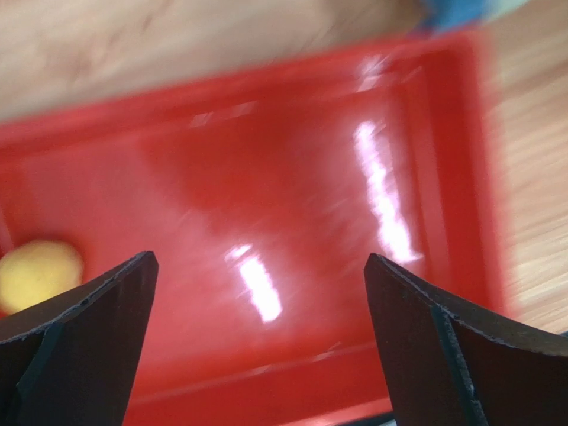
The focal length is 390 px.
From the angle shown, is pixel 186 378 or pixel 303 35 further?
pixel 186 378

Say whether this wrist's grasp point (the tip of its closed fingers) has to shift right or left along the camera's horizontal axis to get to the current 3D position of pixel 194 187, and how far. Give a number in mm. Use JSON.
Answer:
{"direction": "left", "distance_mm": 73}

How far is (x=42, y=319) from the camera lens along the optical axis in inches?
3.14

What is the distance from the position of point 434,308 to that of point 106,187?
1.049 ft

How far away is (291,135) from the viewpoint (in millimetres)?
354

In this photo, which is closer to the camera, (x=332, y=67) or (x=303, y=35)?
(x=332, y=67)

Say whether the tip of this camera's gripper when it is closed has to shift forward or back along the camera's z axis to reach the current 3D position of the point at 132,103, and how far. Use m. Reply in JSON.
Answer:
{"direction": "forward", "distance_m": 0.115}

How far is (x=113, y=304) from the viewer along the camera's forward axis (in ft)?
0.341

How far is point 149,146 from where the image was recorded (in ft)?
1.117

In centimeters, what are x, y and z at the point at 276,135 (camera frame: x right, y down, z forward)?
(-0.8, -7.0, 35.2)

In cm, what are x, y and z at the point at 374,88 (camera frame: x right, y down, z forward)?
(8.2, -11.4, 35.6)

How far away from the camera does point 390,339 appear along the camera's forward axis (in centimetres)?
12.3

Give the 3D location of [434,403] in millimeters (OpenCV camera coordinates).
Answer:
(36, 45, 92)

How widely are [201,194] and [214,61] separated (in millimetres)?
119

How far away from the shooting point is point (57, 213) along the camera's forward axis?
339 millimetres

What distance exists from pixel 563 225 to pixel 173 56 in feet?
1.371

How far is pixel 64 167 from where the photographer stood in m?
0.334

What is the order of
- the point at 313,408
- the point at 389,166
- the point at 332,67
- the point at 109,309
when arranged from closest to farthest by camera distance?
the point at 109,309 → the point at 332,67 → the point at 313,408 → the point at 389,166

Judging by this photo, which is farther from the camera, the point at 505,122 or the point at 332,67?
the point at 505,122

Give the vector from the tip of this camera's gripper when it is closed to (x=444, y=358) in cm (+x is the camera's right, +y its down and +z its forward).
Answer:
(4.5, 1.2, -6.1)

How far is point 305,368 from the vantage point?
1.259ft

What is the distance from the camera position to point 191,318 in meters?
0.369

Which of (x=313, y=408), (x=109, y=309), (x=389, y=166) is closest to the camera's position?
(x=109, y=309)

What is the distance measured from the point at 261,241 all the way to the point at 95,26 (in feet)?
0.783

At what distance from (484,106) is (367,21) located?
0.432 feet

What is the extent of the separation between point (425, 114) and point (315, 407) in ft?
0.916

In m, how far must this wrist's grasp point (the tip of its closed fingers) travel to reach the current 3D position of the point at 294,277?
0.232
